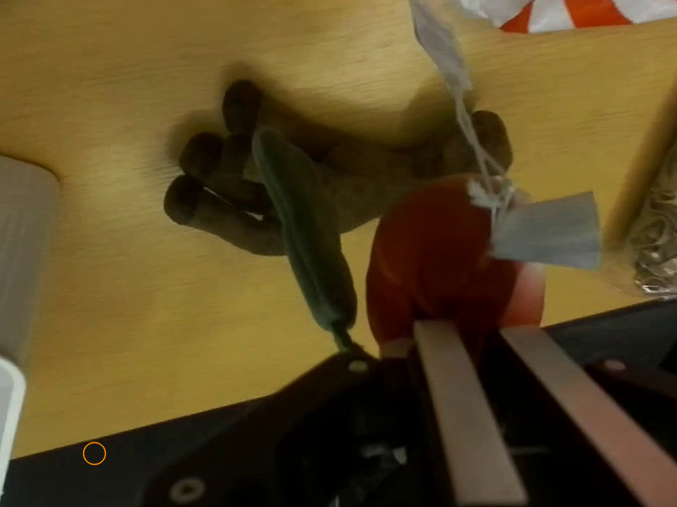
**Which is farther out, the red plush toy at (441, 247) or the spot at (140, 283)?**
the spot at (140, 283)

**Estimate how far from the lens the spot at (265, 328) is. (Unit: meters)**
0.519 meters

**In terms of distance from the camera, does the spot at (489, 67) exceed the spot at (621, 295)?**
no

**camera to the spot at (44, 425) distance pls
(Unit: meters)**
0.572 meters

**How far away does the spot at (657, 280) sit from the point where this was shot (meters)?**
0.461 meters

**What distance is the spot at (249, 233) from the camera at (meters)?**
0.374 meters

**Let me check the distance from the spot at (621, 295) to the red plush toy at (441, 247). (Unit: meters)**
0.541 meters

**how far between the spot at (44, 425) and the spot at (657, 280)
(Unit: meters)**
0.629 meters

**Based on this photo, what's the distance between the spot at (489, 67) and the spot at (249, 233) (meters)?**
0.200 meters

